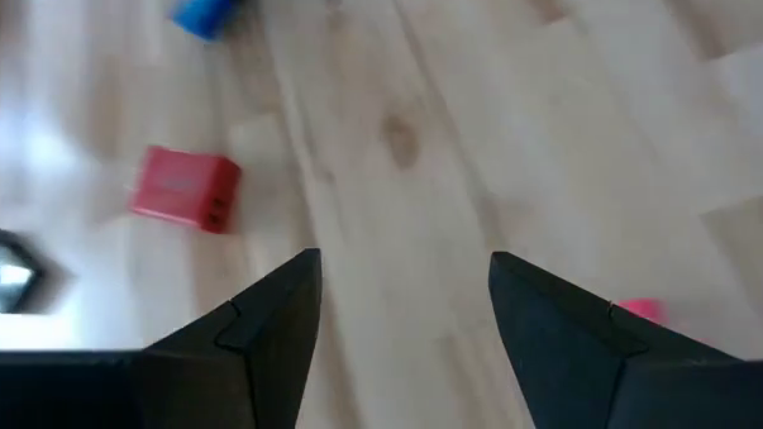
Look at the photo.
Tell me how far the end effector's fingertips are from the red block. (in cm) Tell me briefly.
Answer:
roughly 17.9 centimeters
